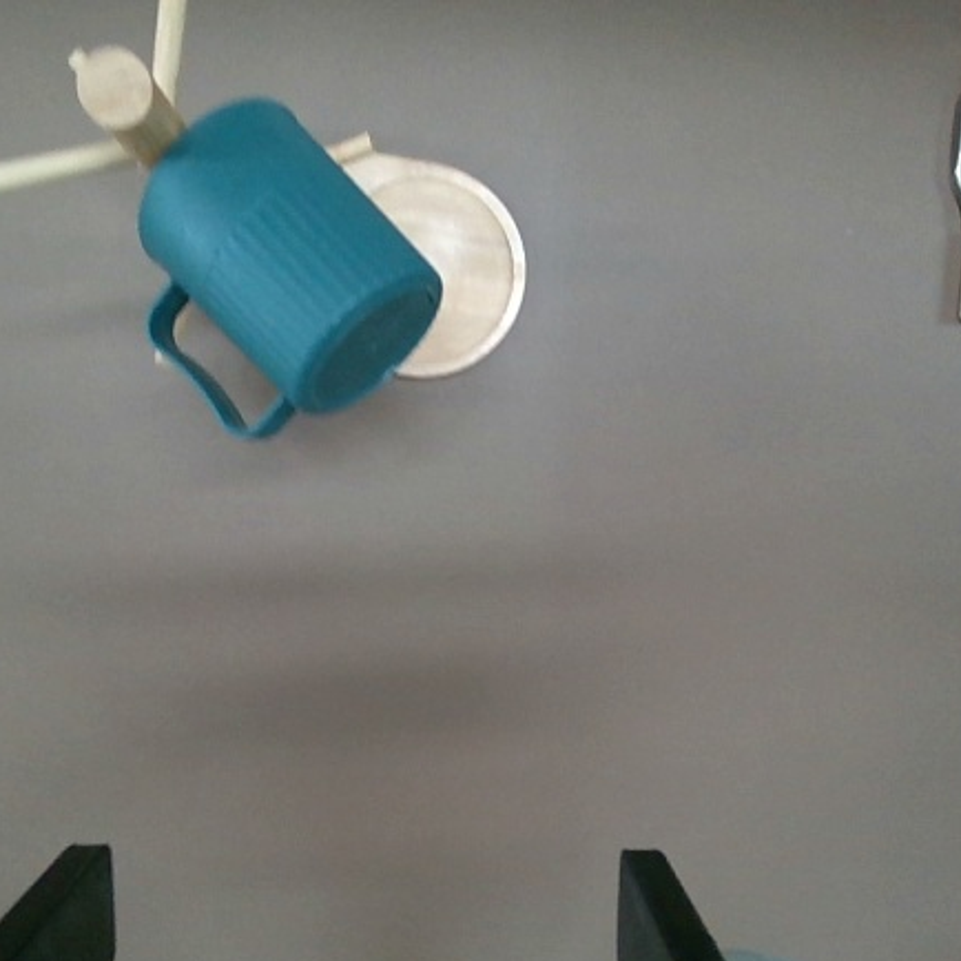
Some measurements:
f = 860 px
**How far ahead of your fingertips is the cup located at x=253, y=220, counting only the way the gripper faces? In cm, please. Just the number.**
17.1

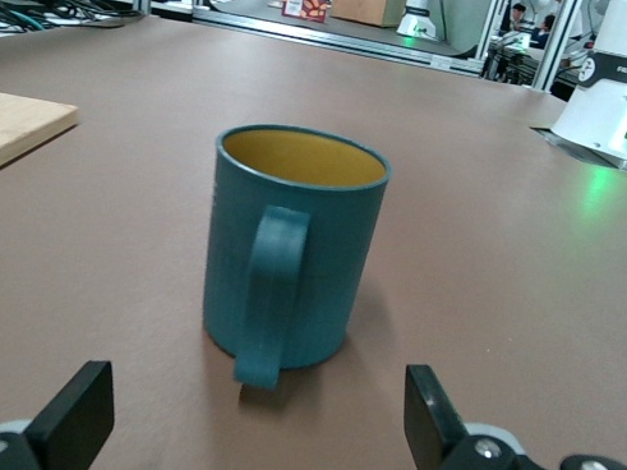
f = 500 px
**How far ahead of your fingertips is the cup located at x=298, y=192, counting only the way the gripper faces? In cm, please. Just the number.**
3.4

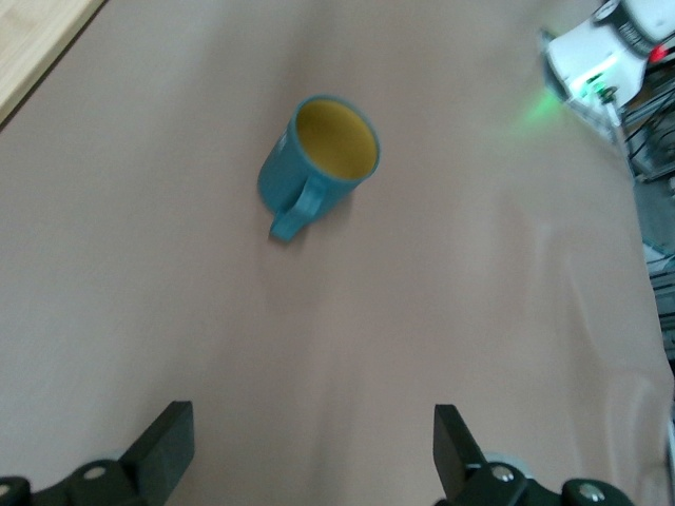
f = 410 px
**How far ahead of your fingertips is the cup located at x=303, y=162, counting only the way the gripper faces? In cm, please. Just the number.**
15.4

